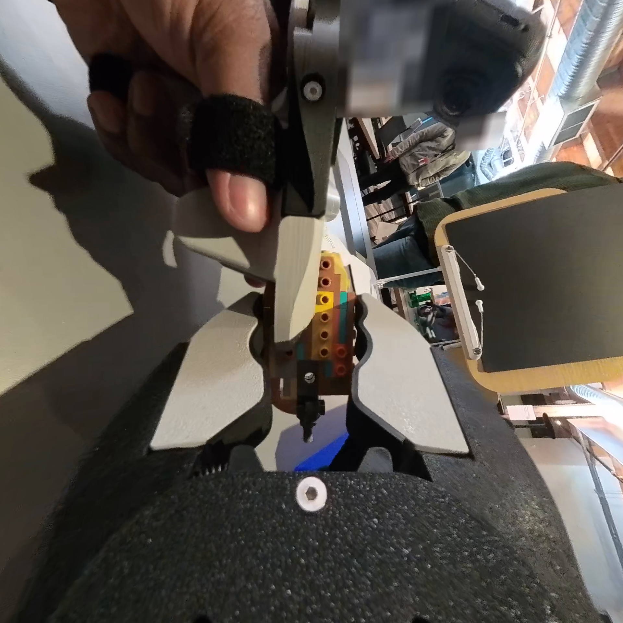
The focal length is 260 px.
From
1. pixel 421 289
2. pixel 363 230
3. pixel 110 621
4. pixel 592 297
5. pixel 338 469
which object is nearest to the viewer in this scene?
pixel 110 621

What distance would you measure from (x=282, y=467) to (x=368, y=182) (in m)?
3.730

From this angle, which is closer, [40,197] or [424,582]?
[424,582]

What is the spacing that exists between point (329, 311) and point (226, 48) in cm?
9.8

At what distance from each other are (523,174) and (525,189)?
0.067 m

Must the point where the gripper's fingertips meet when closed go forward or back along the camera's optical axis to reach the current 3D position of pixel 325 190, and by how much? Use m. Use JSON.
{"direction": "back", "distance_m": 0.056}

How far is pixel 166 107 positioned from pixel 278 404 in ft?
0.455

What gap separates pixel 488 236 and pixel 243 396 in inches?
22.18

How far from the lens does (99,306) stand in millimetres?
124

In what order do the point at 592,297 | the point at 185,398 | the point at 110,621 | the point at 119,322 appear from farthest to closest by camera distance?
the point at 592,297 > the point at 119,322 > the point at 185,398 > the point at 110,621

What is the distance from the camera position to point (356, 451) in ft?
0.634

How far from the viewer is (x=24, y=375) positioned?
9.8 centimetres

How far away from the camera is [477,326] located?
0.470 meters

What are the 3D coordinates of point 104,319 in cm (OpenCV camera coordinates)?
(-9.8, 0.4, 12.4)

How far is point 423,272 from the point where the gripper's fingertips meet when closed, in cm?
45.4

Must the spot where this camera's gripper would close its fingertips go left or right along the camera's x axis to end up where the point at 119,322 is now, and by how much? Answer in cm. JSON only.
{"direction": "left", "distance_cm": 9.5}

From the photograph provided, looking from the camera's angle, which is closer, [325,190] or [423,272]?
[325,190]

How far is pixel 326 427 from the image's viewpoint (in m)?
0.276

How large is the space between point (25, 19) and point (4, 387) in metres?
0.170

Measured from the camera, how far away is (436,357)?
0.089m

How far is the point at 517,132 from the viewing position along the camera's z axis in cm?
465.0

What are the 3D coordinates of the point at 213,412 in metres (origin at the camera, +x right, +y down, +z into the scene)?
(-0.026, 0.027, 0.068)

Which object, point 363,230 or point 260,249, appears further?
point 363,230

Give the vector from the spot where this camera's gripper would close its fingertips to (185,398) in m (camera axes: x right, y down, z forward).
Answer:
(-0.034, 0.032, -0.073)

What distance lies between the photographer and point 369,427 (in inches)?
2.75

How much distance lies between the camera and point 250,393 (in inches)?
2.92

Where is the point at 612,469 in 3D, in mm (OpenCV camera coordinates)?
(4882, 2566, 4240)
